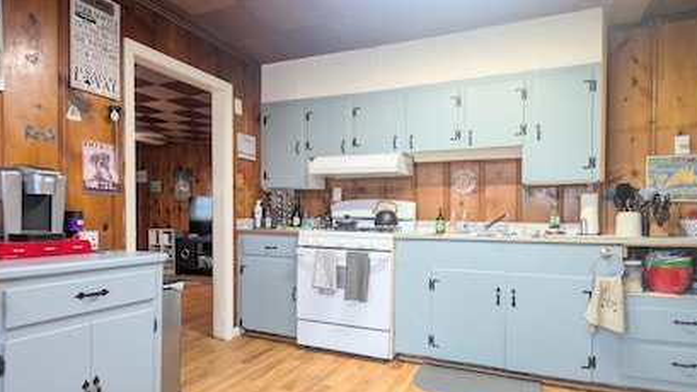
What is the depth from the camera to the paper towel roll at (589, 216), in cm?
288.3
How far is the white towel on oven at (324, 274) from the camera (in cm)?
303.9
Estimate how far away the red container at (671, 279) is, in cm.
234.8
